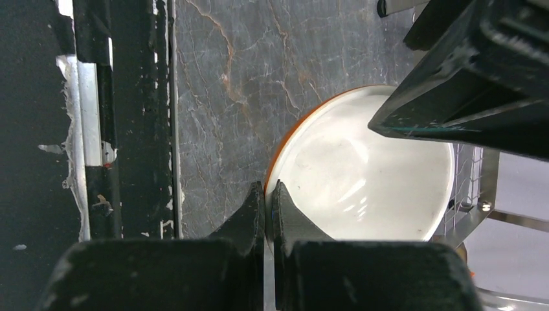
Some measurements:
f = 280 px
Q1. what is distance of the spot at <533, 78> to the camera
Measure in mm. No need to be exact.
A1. About 70 mm.

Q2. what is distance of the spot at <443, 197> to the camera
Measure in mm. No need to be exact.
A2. About 168 mm.

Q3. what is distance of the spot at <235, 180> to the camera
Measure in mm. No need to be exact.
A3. About 266 mm.

